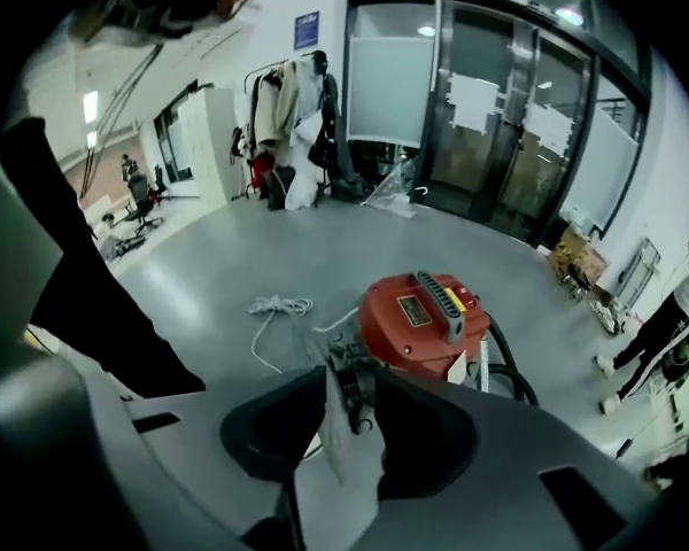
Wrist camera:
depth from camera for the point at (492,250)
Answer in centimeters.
132.8 cm, roughly.
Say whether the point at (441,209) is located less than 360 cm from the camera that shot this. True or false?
true
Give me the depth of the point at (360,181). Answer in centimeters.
Its depth is about 189.7 cm.
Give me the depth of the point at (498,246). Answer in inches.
I'd say 55.4 in.
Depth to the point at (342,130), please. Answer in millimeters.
Maybe 1416 mm.
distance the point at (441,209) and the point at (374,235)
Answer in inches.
Approximately 47.4 in.
